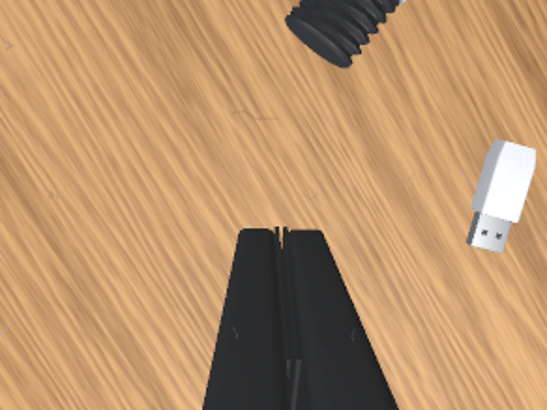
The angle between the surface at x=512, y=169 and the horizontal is 1 deg.
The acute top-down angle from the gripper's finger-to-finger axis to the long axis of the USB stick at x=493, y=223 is 75 deg.
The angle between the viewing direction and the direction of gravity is 14 deg.
